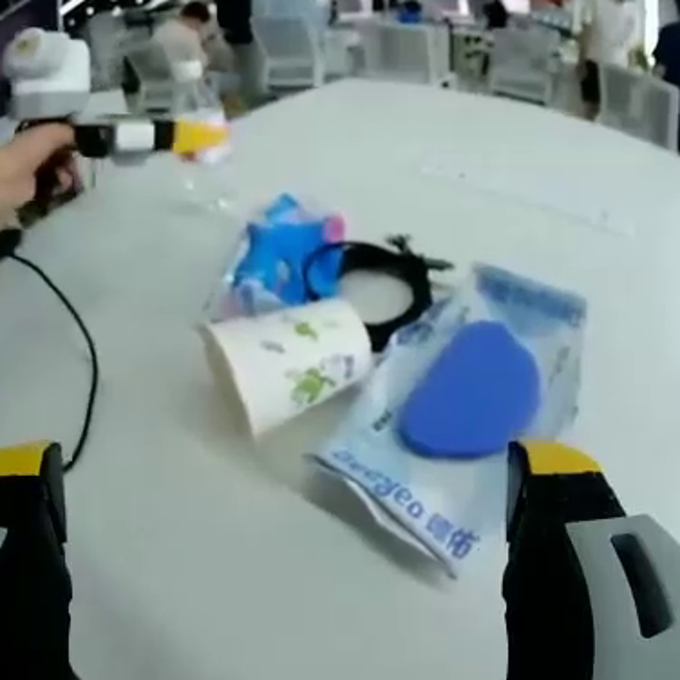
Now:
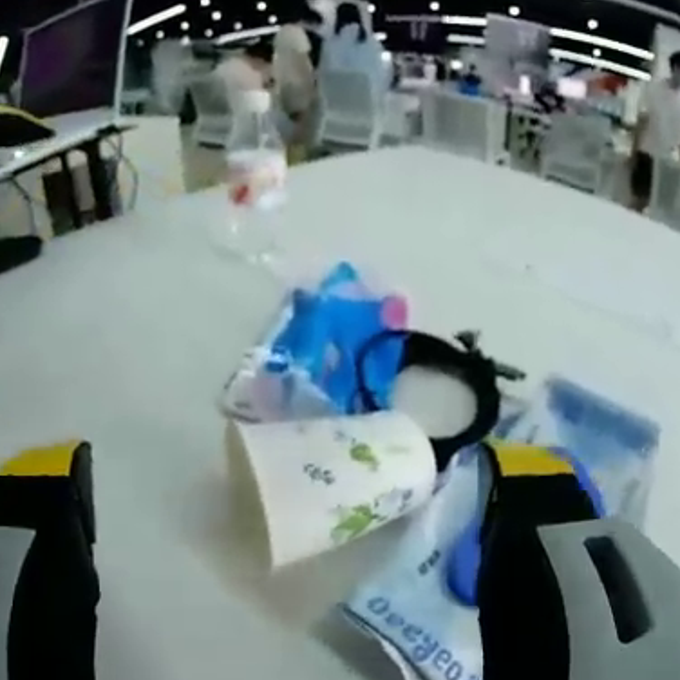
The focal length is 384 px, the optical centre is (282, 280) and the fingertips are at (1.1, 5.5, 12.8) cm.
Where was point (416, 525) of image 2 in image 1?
[366, 391]
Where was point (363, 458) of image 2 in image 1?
[305, 332]
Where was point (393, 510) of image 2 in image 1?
[340, 375]
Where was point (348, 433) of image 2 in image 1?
[292, 316]
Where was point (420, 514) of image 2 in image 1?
[368, 382]
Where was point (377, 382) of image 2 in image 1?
[321, 285]
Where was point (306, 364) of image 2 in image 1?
[259, 276]
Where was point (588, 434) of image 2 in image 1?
[516, 309]
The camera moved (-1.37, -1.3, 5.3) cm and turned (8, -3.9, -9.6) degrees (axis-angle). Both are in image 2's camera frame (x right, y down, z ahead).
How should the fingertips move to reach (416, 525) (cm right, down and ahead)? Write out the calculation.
Same point in image 1: (366, 391)
Lens distortion: too large to triangulate
Estimated depth ≈ 14.7 cm
Right of the camera ≈ 6.4 cm
Down from the camera ≈ 11.7 cm
Offset = (right, down, depth) - fingertips = (6.4, 11.7, 14.7) - (1.1, 5.5, 12.8) = (5.3, 6.2, 1.9) cm
Between the fingers? no
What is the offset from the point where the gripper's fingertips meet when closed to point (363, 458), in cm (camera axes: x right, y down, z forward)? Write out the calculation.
Same point in image 1: (305, 332)
Lens distortion: too large to triangulate
Estimated depth ≈ 13.6 cm
Right of the camera ≈ 3.1 cm
Down from the camera ≈ 6.9 cm
Offset = (right, down, depth) - fingertips = (3.1, 6.9, 13.6) - (1.1, 5.5, 12.8) = (2.0, 1.4, 0.8) cm
Between the fingers? maybe
